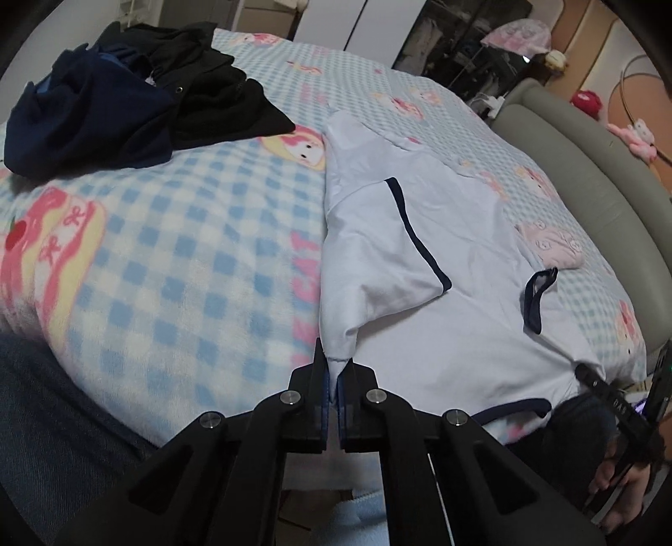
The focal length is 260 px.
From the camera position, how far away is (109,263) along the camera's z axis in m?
0.12

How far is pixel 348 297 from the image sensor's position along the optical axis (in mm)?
140

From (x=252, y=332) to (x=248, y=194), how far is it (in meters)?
0.12

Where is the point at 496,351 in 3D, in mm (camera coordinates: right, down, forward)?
(146, 65, 188)

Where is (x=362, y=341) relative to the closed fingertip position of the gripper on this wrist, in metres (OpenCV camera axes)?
(0.020, 0.006, 0.031)

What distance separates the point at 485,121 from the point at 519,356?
1564 mm

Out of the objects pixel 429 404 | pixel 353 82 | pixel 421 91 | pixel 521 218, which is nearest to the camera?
pixel 429 404

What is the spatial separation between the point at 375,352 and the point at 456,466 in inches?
4.30

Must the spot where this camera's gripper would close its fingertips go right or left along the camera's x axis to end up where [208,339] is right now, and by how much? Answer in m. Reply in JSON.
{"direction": "left", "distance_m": 0.070}

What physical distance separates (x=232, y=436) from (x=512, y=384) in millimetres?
226

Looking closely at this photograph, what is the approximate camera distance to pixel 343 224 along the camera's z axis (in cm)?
19.4

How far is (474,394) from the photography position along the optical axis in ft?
0.54

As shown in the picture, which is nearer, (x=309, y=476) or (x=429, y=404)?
(x=309, y=476)

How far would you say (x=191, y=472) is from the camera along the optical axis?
4.5 cm

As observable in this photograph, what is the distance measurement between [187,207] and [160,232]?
0.03 m

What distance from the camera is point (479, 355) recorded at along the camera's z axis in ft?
0.59

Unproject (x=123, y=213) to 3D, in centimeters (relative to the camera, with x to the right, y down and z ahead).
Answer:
(-14.7, -4.5, 13.5)

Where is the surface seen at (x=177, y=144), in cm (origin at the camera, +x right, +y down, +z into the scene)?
(-17.0, -14.7, 22.2)

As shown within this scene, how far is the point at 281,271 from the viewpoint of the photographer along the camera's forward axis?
17.5 centimetres

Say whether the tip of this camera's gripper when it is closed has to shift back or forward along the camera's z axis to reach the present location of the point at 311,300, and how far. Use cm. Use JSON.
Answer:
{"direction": "forward", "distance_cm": 4.3}

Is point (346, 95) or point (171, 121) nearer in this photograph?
point (171, 121)

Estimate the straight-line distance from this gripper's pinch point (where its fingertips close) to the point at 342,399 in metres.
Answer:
0.05

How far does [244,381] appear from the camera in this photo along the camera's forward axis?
132mm

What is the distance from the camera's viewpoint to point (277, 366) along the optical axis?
14.3 cm

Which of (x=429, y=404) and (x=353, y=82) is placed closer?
(x=429, y=404)

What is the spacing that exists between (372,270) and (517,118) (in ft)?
4.92

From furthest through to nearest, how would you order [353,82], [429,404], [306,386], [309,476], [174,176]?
[353,82], [174,176], [429,404], [309,476], [306,386]
